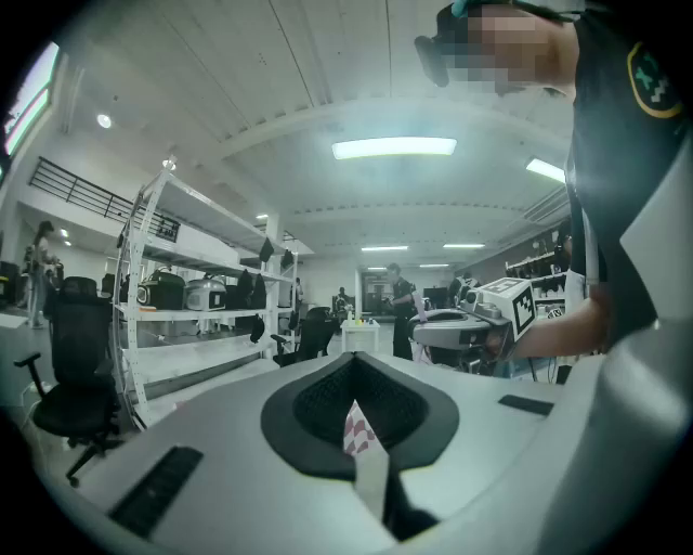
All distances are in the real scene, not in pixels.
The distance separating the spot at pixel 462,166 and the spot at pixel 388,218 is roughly 1.76 meters.
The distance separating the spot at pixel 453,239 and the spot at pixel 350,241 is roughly 3.00 meters.
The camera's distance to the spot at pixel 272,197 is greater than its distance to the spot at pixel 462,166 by 0.82 meters.
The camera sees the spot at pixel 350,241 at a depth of 4.65 meters.
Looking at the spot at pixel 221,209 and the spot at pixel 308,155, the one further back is the spot at pixel 308,155.
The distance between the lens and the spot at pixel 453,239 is 4.18 meters.
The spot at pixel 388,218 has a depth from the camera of 3.29 meters.
